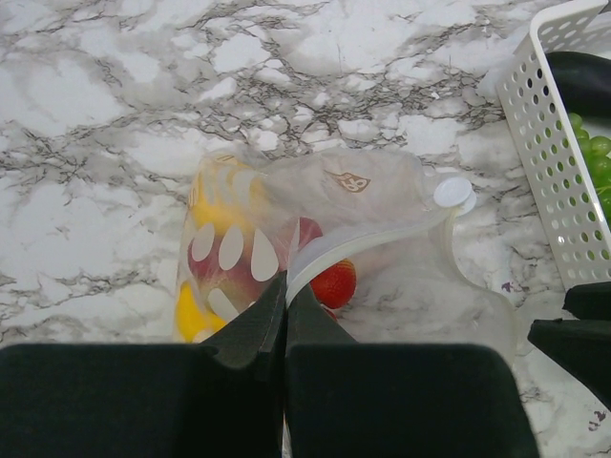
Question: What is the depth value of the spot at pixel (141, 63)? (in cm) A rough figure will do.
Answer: approximately 38 cm

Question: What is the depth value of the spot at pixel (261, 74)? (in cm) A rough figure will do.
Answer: approximately 38 cm

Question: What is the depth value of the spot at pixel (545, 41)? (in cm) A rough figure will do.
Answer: approximately 31 cm

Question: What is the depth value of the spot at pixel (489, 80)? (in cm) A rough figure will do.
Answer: approximately 37 cm

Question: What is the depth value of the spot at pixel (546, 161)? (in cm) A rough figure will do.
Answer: approximately 31 cm

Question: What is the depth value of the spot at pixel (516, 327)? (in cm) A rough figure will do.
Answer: approximately 34 cm

